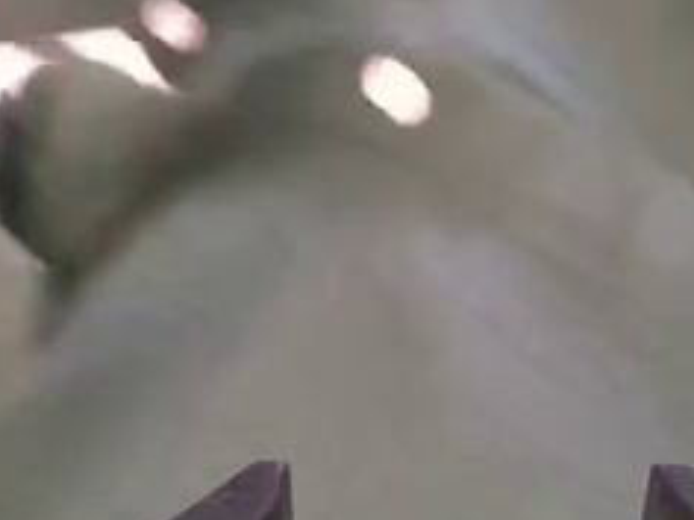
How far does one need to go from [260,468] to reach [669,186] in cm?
14.1

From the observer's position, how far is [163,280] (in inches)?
8.33

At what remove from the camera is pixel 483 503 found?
18.9 cm

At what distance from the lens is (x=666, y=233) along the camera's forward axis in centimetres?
20.6

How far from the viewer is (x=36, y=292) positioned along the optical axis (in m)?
0.204

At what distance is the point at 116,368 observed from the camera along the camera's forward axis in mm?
208

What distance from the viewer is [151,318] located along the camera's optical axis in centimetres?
21.0

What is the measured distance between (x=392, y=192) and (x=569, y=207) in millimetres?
40

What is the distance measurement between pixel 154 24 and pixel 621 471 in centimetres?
16.1

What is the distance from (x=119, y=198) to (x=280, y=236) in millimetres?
37

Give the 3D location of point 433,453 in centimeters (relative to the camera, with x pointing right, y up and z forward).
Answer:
(1.8, -4.1, 19.6)

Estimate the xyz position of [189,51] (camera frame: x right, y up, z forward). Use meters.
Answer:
(-0.040, 0.053, 0.251)

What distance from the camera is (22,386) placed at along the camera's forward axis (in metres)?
0.198

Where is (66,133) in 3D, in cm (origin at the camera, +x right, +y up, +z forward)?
(-6.1, 2.7, 21.2)

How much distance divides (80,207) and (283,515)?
0.447ft

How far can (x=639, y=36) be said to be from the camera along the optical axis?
226 mm

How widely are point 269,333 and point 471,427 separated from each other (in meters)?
0.050

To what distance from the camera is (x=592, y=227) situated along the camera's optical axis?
21.0 centimetres
